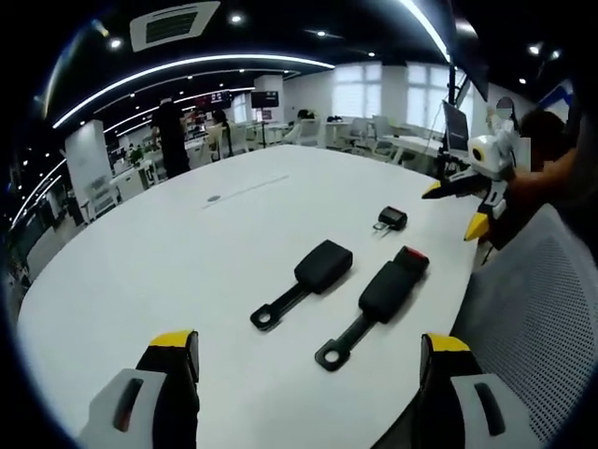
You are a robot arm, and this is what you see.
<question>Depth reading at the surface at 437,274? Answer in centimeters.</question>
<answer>26.0</answer>
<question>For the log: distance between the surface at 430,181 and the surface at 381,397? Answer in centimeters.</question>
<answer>68.0</answer>
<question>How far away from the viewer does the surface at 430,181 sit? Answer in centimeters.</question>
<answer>59.0</answer>
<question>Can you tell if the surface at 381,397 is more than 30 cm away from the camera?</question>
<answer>nope</answer>
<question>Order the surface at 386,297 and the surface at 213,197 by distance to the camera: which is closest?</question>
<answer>surface at 386,297</answer>
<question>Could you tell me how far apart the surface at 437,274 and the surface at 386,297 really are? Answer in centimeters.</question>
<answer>12.7</answer>
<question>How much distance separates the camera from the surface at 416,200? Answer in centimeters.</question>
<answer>46.0</answer>
